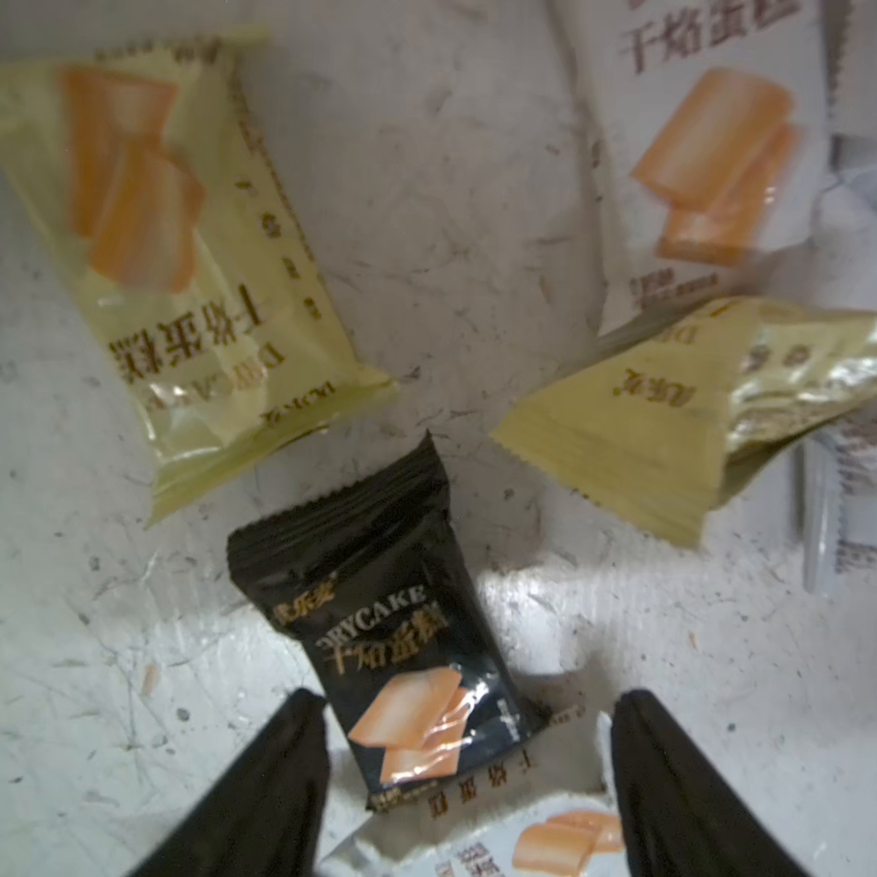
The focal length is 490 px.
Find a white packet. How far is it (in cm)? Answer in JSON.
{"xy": [702, 80], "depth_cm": 8.8}
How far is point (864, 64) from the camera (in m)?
0.09
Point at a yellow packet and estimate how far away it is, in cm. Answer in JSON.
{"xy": [658, 430], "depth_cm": 8.1}
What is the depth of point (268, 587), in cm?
10.7
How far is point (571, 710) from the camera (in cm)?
13.0
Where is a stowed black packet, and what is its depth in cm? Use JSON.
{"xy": [351, 571], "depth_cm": 10.5}
